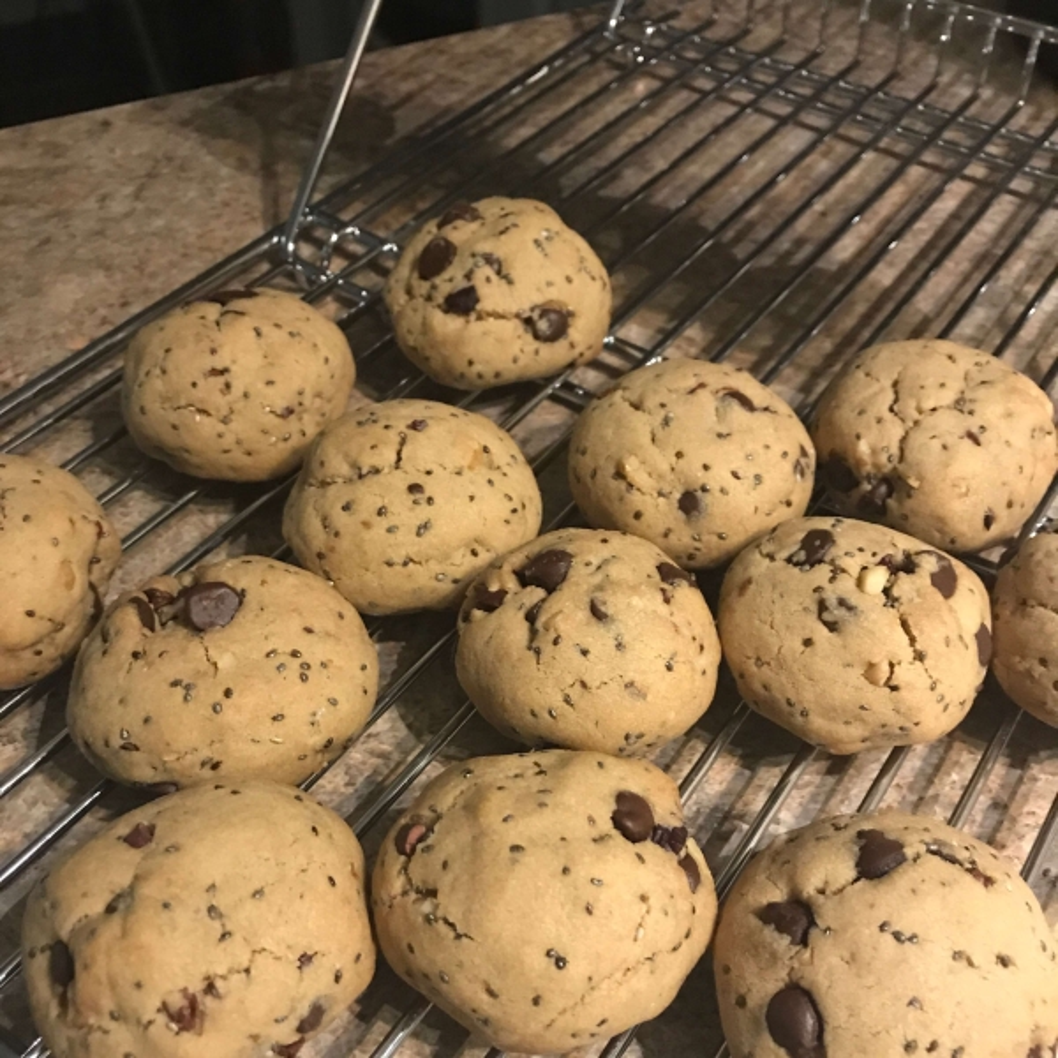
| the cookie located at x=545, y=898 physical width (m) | 0.050 |
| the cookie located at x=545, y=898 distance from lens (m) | 0.239 |
